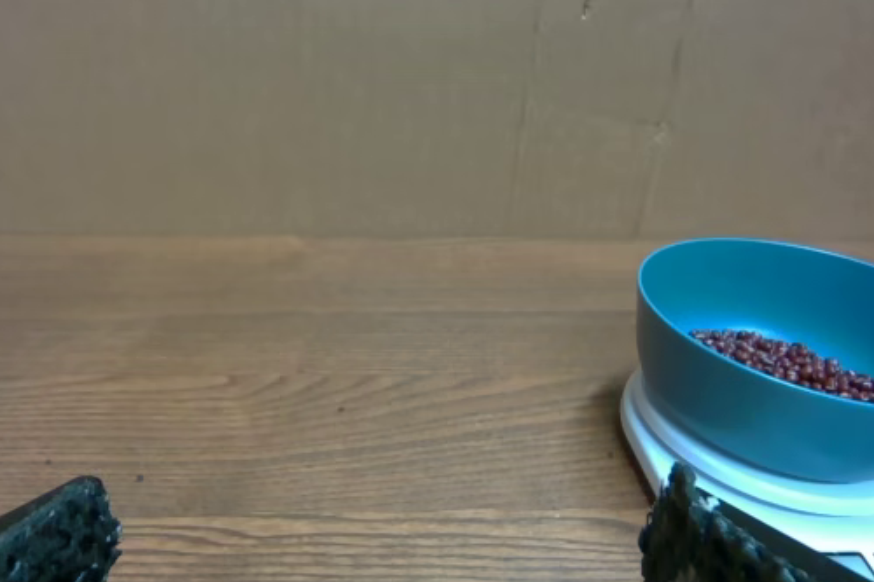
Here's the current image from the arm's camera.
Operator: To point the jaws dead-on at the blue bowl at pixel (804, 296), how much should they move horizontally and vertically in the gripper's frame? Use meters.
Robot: right 0.261 / down 0.077
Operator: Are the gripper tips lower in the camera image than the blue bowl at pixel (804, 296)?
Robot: yes
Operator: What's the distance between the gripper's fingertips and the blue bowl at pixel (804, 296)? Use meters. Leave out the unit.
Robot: 0.372
